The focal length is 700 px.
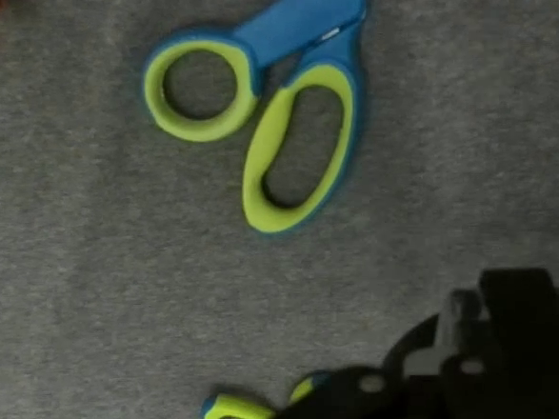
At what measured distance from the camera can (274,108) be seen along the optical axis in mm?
264

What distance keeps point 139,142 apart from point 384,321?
13.0cm

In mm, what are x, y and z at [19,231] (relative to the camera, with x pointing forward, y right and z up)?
(336, -114, -11)

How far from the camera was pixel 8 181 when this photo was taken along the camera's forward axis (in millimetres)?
322

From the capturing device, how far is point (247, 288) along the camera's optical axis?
323 millimetres

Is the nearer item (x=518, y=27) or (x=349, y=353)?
(x=518, y=27)

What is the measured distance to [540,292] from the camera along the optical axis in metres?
0.147

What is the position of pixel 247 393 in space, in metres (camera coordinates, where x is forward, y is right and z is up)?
(0.358, -0.016, -0.094)

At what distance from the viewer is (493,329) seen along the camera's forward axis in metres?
0.134

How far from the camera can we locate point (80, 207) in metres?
0.320

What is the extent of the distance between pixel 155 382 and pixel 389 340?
4.99 inches

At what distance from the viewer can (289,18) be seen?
9.76 inches

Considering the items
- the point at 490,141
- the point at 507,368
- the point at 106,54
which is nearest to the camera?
the point at 507,368

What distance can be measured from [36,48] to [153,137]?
5.2cm

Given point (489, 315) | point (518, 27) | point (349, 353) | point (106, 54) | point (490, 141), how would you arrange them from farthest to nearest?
point (349, 353), point (106, 54), point (490, 141), point (518, 27), point (489, 315)

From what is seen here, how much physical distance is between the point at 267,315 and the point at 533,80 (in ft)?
0.526

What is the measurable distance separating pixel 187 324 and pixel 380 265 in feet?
0.334

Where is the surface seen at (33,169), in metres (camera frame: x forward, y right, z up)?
(0.316, -0.101, 0.016)

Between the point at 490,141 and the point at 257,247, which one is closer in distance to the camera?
the point at 490,141

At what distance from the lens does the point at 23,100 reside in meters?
0.300

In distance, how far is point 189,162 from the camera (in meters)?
0.296
